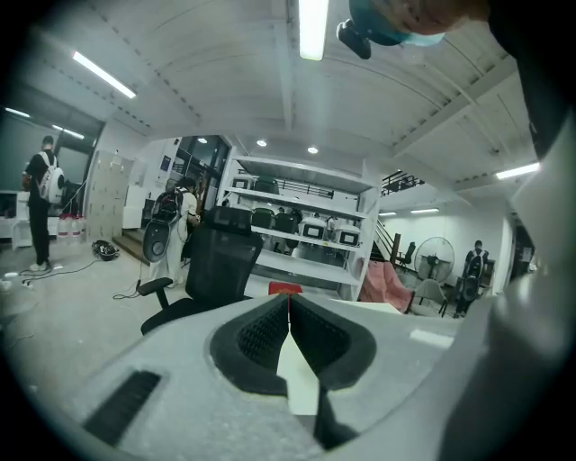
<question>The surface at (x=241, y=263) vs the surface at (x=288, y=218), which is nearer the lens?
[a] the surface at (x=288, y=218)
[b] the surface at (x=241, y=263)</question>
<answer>[b] the surface at (x=241, y=263)</answer>
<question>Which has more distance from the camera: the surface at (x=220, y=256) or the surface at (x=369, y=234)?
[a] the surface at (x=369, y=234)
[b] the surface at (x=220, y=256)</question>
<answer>[a] the surface at (x=369, y=234)</answer>
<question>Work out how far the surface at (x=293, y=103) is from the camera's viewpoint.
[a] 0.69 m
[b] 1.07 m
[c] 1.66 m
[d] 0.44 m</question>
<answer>[c] 1.66 m</answer>
